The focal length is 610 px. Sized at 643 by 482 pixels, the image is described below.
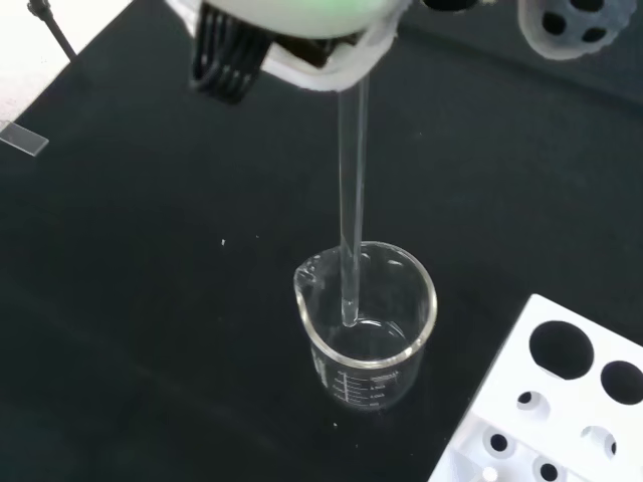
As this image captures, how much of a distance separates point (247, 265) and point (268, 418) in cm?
10.7

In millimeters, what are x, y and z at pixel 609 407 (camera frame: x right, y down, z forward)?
(128, 75, 279)

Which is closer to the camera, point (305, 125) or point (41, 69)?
point (305, 125)

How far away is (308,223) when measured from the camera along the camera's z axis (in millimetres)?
439

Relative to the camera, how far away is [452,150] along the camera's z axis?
0.461 m

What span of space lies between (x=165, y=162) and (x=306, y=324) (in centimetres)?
23.5

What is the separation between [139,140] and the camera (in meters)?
0.489

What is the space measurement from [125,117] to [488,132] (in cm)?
28.9

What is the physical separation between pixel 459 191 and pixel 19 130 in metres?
0.356

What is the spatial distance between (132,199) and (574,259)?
1.038ft

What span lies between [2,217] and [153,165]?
0.382 ft

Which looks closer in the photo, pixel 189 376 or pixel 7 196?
pixel 189 376

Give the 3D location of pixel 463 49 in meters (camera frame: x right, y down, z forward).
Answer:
(0.115, -0.159, 0.510)

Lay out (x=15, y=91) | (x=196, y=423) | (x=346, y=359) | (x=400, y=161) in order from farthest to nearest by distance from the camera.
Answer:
(x=15, y=91), (x=400, y=161), (x=196, y=423), (x=346, y=359)

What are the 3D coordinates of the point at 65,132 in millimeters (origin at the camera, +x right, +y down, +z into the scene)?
(-208, -89, 499)

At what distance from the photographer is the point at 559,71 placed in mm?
489

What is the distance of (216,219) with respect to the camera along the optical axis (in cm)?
44.6

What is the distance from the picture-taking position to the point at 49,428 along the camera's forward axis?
0.381 metres

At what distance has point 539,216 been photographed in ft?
1.401

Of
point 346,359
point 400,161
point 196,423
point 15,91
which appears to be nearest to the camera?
point 346,359

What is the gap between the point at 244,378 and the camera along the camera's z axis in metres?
0.386

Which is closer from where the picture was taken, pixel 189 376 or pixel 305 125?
pixel 189 376

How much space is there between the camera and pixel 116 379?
0.393m
